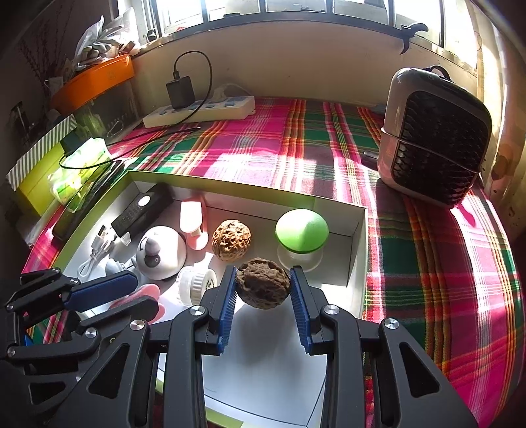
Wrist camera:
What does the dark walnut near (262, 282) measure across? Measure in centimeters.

approx. 3.1 centimeters

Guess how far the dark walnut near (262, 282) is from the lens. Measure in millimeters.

approx. 101 millimeters

